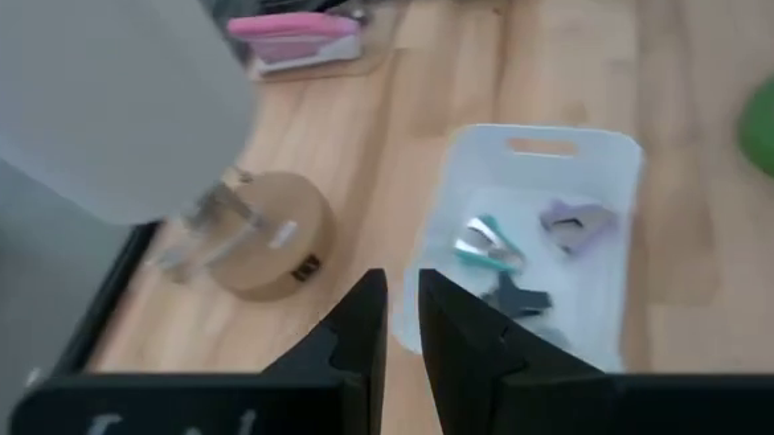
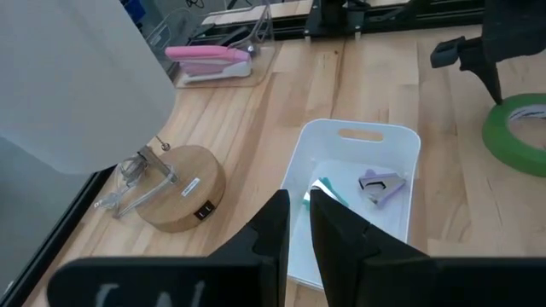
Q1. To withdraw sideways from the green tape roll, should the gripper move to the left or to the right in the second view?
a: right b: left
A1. b

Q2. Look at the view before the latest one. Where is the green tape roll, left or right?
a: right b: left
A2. a

